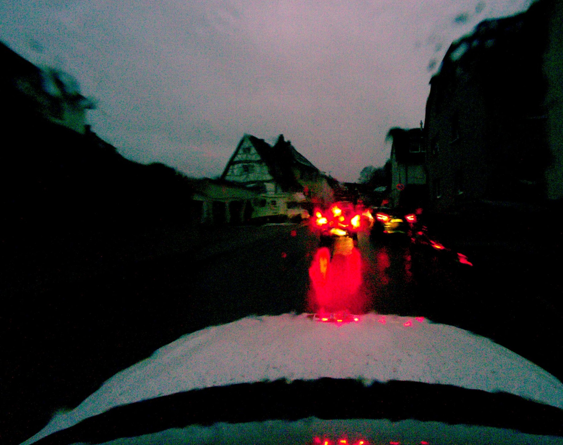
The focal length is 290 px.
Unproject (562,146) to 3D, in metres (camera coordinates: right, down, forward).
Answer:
(6.05, -1.60, 5.23)

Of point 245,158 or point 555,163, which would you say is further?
point 245,158

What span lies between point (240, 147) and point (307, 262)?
1256 inches

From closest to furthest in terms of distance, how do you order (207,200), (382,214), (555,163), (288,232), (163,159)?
(555,163)
(163,159)
(382,214)
(288,232)
(207,200)

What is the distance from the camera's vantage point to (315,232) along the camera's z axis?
11874mm

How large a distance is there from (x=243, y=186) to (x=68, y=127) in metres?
24.3

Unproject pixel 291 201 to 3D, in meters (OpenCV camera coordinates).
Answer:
(1.19, -2.12, 29.45)

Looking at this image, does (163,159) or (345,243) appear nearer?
(163,159)

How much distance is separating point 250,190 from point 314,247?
21.7 meters

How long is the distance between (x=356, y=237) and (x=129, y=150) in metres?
8.30

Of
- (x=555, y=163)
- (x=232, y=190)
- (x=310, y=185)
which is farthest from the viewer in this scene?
(x=310, y=185)

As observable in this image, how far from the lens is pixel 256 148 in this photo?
36515mm

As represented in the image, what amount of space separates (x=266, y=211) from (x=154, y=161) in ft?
70.5

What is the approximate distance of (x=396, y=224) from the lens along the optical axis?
1250 cm

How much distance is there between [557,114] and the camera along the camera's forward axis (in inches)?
209

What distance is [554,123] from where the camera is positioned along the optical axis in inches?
213

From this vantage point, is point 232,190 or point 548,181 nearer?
point 548,181

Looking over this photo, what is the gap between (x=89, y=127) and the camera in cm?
627

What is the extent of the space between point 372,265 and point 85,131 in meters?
6.94

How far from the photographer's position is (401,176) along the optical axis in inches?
1189

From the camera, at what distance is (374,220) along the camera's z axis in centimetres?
1278

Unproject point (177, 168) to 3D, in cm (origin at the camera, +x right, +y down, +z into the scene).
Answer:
(-332, -174, 983)

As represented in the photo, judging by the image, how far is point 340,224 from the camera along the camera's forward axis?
1170 cm
